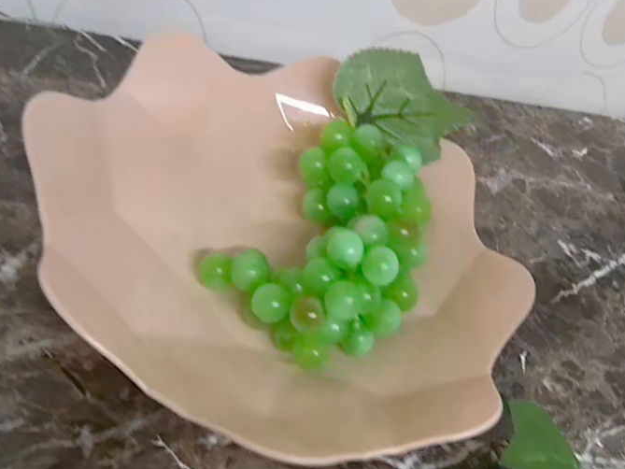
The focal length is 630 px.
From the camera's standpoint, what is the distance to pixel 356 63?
0.362m

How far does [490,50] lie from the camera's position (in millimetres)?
587

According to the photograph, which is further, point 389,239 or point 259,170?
point 259,170

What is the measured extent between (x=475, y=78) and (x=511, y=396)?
0.330 metres

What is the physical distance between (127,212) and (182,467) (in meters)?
0.124

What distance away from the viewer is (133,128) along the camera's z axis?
34.6cm

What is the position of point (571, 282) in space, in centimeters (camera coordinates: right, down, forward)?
(20.2, 3.5, 46.3)

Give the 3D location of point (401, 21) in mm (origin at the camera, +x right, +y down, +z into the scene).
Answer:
(78, -163, 541)

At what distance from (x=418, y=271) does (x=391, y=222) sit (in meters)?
0.055

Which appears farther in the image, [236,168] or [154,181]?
[236,168]

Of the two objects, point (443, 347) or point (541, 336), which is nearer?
point (443, 347)

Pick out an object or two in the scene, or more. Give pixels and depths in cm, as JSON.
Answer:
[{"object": "fruit bowl", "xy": [126, 175], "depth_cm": 34.0}]

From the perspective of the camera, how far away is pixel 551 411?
14.66 inches

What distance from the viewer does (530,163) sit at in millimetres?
554

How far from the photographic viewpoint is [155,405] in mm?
297

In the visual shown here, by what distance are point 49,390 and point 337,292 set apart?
13.2 centimetres

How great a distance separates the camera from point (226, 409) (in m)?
0.262

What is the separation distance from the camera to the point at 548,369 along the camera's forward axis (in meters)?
0.395
